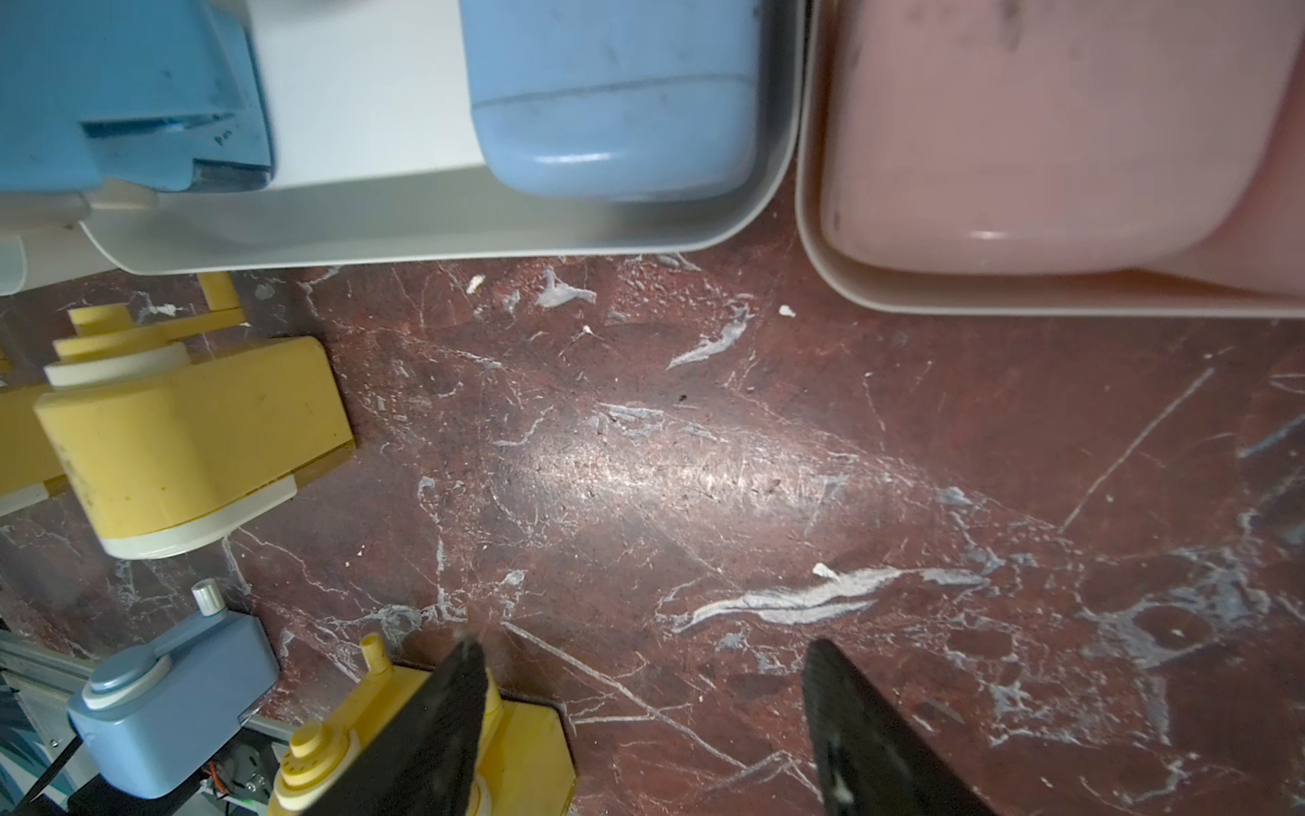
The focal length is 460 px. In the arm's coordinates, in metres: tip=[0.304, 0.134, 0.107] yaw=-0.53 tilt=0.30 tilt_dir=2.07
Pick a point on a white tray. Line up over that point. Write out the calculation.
White tray: at (419, 216)
Where the gripper would land: (708, 460)
Error right in the image: about -0.108 m
Error up in the image: about 0.086 m
Image right, in the arm's axes = (cos(yaw), sin(yaw)) = (cos(-0.53), sin(-0.53)) = (0.863, -0.506)
Image up, in the arm's axes = (-sin(yaw), cos(yaw)) = (0.506, 0.863)
Move = error right * image right + error up * image up = -0.108 * (0.863, -0.506) + 0.086 * (0.506, 0.863) = (-0.050, 0.129) m
New position = tip + move = (0.304, 0.134) + (-0.050, 0.129) = (0.254, 0.263) m
Distance to move = sqrt((-0.050)^2 + 0.129^2) = 0.138 m
Lined up to begin with (within 0.02 m)? 0.138 >= 0.02, so no
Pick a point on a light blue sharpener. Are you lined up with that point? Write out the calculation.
Light blue sharpener: at (160, 706)
Where the gripper would land: (708, 460)
Error right in the image: about -0.303 m
Error up in the image: about -0.163 m
Image right, in the arm's axes = (cos(yaw), sin(yaw)) = (cos(-0.53), sin(-0.53)) = (0.863, -0.506)
Image up, in the arm's axes = (-sin(yaw), cos(yaw)) = (0.506, 0.863)
Move = error right * image right + error up * image up = -0.303 * (0.863, -0.506) + (-0.163) * (0.506, 0.863) = (-0.344, 0.013) m
New position = tip + move = (0.304, 0.134) + (-0.344, 0.013) = (-0.040, 0.147) m
Distance to move = sqrt((-0.344)^2 + 0.013^2) = 0.344 m
Lined up (within 0.02 m)? 0.344 >= 0.02, so no
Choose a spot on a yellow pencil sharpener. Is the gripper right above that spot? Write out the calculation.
Yellow pencil sharpener: at (183, 443)
Where the gripper would land: (708, 460)
Error right in the image: about -0.183 m
Error up in the image: about 0.012 m
Image right, in the arm's axes = (cos(yaw), sin(yaw)) = (cos(-0.53), sin(-0.53)) = (0.863, -0.506)
Image up, in the arm's axes = (-sin(yaw), cos(yaw)) = (0.506, 0.863)
Move = error right * image right + error up * image up = -0.183 * (0.863, -0.506) + 0.012 * (0.506, 0.863) = (-0.152, 0.103) m
New position = tip + move = (0.304, 0.134) + (-0.152, 0.103) = (0.152, 0.237) m
Distance to move = sqrt((-0.152)^2 + 0.103^2) = 0.184 m
Lined up (within 0.02 m)? 0.184 >= 0.02, so no
